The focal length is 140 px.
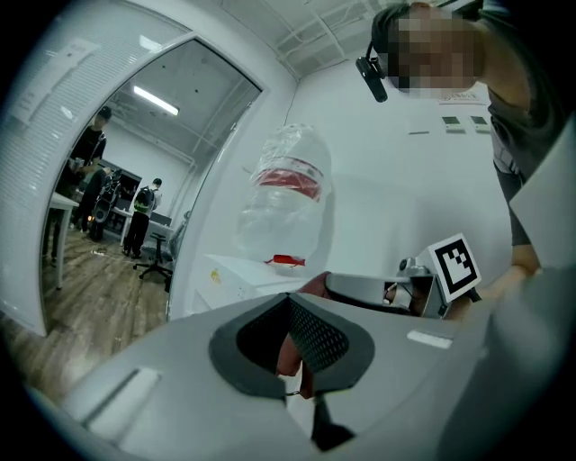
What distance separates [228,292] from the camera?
0.229m

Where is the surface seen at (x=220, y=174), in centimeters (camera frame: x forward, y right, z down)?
(79.6, -44.5, -35.3)

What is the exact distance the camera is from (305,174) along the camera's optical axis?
0.343m

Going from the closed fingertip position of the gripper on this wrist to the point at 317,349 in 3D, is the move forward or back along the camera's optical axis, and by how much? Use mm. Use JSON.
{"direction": "back", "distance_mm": 42}

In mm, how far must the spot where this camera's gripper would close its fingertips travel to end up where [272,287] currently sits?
133

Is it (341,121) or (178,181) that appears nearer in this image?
(341,121)

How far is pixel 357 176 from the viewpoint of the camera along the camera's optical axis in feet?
1.507

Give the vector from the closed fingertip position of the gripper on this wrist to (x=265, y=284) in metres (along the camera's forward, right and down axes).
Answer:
(0.116, -0.049, 0.046)

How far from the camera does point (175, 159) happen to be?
9.728 feet

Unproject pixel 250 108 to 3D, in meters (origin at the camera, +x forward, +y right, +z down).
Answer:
(0.915, -0.323, -1.024)

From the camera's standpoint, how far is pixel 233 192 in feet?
2.718

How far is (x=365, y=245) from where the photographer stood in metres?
0.378

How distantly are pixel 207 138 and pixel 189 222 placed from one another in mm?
3178

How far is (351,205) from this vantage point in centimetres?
44.5

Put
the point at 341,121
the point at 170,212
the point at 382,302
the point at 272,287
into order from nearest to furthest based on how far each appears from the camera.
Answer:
the point at 382,302 < the point at 272,287 < the point at 341,121 < the point at 170,212

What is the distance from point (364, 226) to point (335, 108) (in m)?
0.785

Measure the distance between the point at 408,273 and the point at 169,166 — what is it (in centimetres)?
476.6

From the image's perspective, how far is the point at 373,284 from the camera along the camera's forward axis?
0.434ft

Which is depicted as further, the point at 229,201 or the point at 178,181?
the point at 178,181

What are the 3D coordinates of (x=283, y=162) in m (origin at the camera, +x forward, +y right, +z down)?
(0.339, -0.012, -0.175)

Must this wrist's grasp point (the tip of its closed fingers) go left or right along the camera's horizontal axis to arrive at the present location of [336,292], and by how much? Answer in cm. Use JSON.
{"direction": "right", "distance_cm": 5.2}

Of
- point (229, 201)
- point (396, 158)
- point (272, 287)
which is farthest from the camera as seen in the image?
point (229, 201)

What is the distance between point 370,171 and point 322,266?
385 millimetres

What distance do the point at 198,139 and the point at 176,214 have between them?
2.040 metres

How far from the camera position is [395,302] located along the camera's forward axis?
0.378ft

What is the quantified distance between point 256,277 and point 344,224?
0.334m

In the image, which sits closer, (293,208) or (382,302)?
(382,302)
